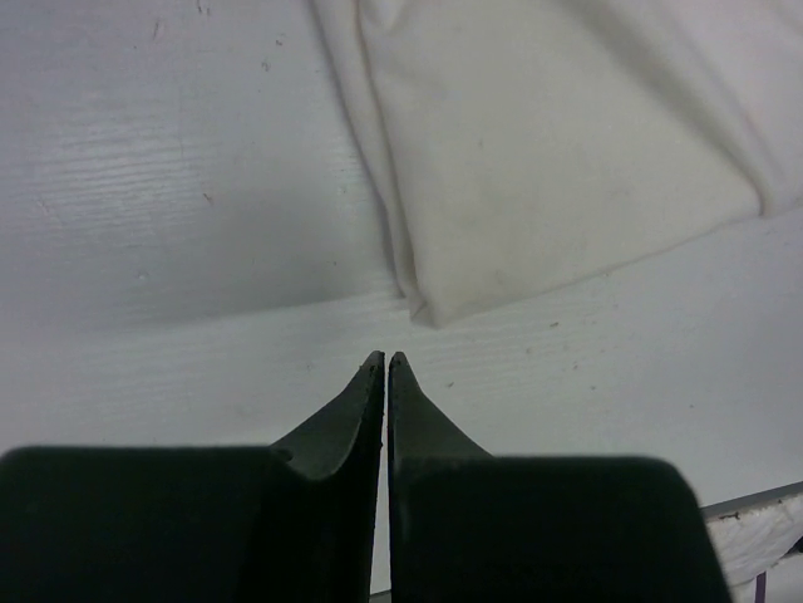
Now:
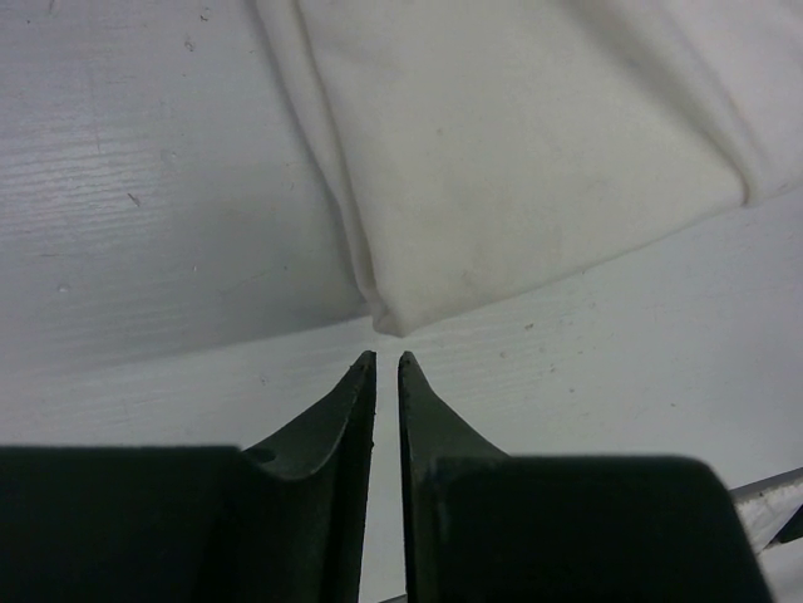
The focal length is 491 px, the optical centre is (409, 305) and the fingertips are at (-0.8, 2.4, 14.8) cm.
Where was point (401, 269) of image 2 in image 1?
[441, 267]
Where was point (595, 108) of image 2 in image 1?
[621, 125]
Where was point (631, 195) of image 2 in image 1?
[654, 204]
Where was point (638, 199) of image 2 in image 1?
[660, 208]
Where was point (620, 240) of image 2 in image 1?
[642, 246]
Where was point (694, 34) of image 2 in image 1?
[715, 60]
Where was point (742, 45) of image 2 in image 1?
[760, 70]
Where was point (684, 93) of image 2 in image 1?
[705, 112]
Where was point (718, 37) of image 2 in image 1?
[738, 62]
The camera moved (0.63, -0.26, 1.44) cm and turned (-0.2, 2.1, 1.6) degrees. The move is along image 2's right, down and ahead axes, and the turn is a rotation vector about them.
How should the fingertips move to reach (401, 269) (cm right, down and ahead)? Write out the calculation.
Same point in image 1: (441, 267)
Lens distortion: small
Without the rotation = (441, 267) rotated by (0.2, -2.1, -1.6) degrees = (422, 265)
Parallax in x = 422 − 401 = 21 px
Pixels from centre = 422 − 409 = 13 px
Depth = (focal length × move right − pixels from centre × move ahead) ÷ parallax = (491 × 0.63 − 13 × 1.44) ÷ 21 = (309.33 − 18.72) ÷ 21 = 290.61 ÷ 21 = 13.8 cm
Right of the camera = (x − centre x) × depth ÷ focal length = (401 − 409) × 13.8 ÷ 491 = -0.2 cm
Down from the camera = (y − centre y) × depth ÷ focal length = (269 − 305) × 13.8 ÷ 491 = -1.0 cm
From the fingertips = (right, down, depth) − fingertips = (-0.2, -1.0, 13.8) − (-0.8, 2.4, 14.8) = (0.6, -3.4, -1.0) cm
Would the fingertips close on that exact spot? no
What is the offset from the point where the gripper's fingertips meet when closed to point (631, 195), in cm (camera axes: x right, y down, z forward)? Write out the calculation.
Same point in image 1: (654, 204)
Lens distortion: small
Without the rotation = (654, 204) rotated by (0.2, -2.1, -1.6) degrees = (629, 198)
Parallax in y = 198 − 195 = 3 px, too small to triangulate
Depth by eye ≈ 15.4 cm
Right of the camera = (x − centre x) × depth ÷ focal length = (631 − 409) × 15.4 ÷ 491 = 7.0 cm
Down from the camera = (y − centre y) × depth ÷ focal length = (195 − 305) × 15.4 ÷ 491 = -3.5 cm
From the fingertips = (right, down, depth) − fingertips = (7.0, -3.5, 15.4) − (-0.8, 2.4, 14.8) = (7.8, -5.9, 0.6) cm
Would the fingertips close on that exact spot? no
